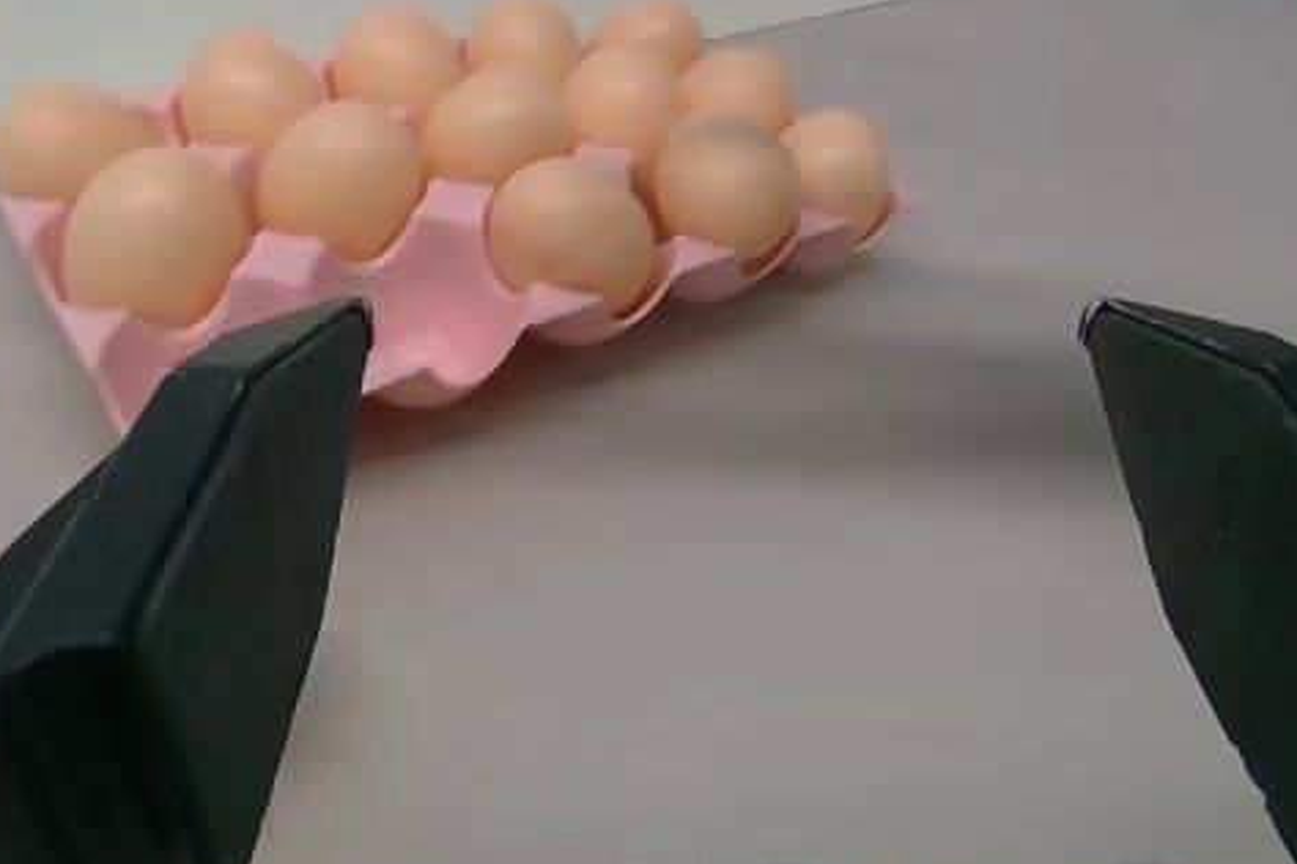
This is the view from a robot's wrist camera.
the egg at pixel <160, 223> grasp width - 3.7 cm.
